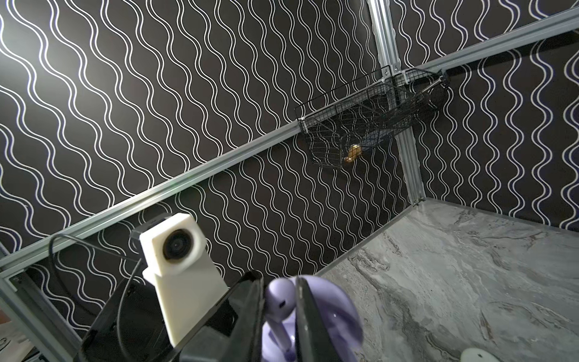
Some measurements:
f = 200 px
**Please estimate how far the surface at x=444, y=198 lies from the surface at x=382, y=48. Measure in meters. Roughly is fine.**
0.50 m

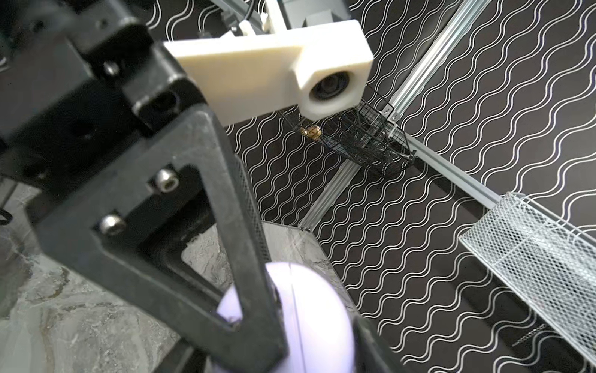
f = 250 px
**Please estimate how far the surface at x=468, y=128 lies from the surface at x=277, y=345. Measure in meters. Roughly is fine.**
0.72 m

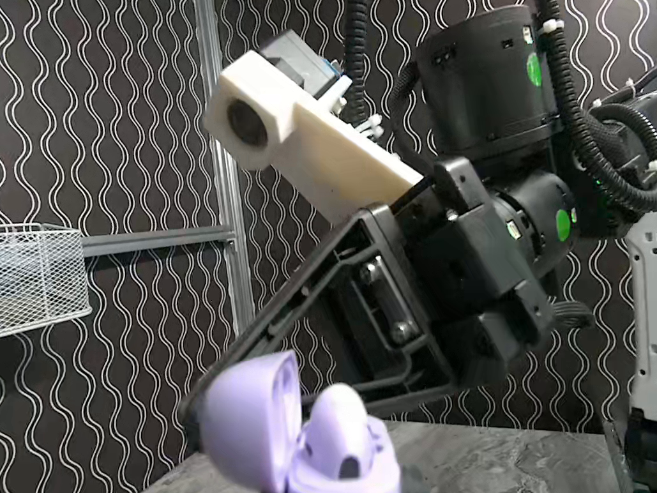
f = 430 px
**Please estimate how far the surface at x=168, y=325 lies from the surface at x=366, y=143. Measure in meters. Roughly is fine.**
0.80 m

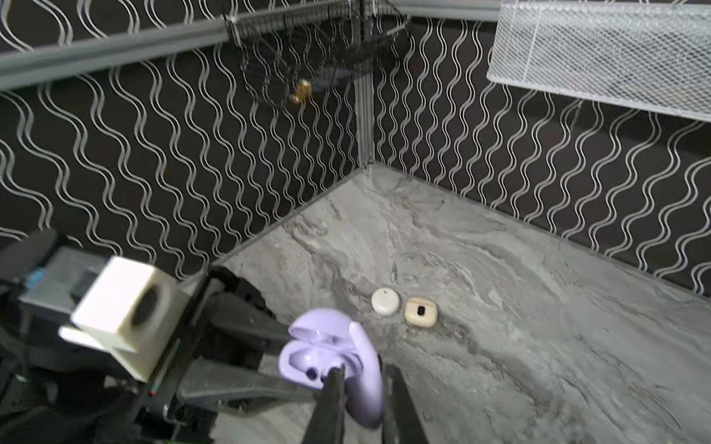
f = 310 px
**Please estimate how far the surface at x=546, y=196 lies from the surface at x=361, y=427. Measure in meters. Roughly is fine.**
0.74 m

